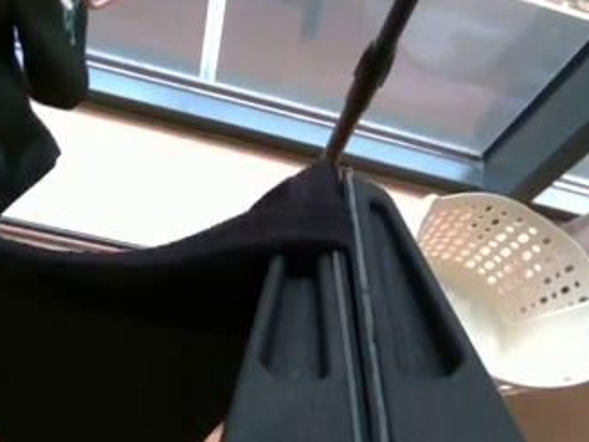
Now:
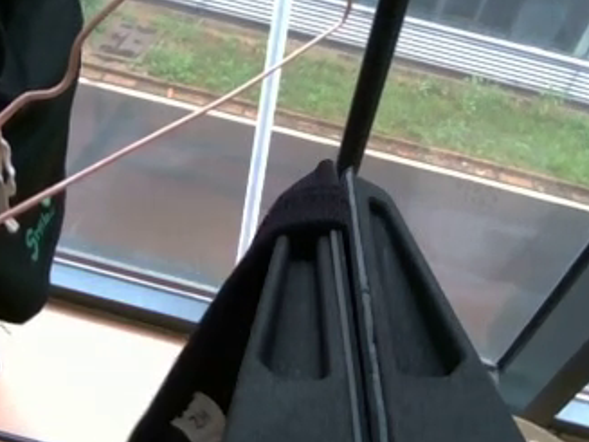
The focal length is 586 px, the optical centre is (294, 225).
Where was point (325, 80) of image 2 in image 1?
out of view
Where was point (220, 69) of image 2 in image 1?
out of view
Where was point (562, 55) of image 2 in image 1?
out of view
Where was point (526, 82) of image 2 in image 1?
out of view
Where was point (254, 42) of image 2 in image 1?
out of view
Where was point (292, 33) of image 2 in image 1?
out of view
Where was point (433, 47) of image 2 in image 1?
out of view
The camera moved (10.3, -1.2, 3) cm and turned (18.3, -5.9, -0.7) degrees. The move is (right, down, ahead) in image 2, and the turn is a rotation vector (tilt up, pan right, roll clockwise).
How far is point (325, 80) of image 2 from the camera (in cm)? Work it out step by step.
Match in image 1: out of view, so can't triangulate
Depth by eye ≈ 63.7 cm
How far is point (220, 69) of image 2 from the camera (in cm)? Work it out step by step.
Match in image 1: out of view, so can't triangulate
Depth by eye ≈ 64.1 cm
